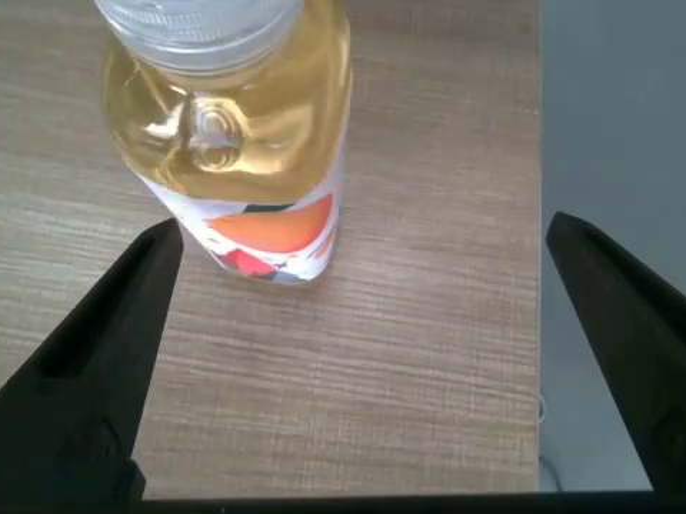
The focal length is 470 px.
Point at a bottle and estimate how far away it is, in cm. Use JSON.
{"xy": [227, 80], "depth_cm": 9.1}
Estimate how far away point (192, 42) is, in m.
0.079
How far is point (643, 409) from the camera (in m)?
0.084
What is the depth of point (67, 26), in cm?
29.2
